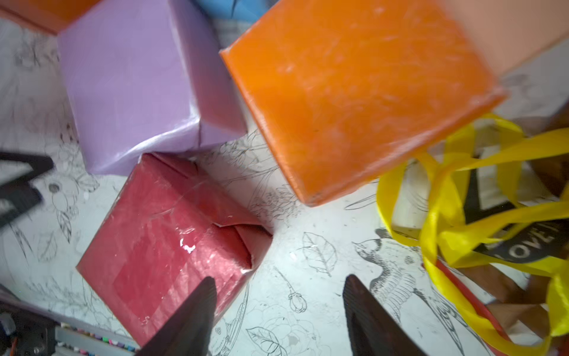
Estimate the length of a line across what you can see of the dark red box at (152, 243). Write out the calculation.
Physical size ≈ 13.3 cm
Edge pixels: (109, 212), (232, 301)
Size in pixels = sqrt((232 - 109)^2 + (301 - 212)^2) = 152 px
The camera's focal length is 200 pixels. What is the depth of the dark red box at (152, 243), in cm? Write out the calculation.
Depth = focal length * physical size / size in pixels = 200 * 13.3 / 152 = 17.5 cm
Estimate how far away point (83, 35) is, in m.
0.180
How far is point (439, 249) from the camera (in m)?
0.177
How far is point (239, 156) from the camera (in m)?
0.233
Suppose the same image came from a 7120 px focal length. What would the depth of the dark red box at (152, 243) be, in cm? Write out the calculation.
Depth = focal length * physical size / size in pixels = 7120 * 13.3 / 152 = 623.0 cm
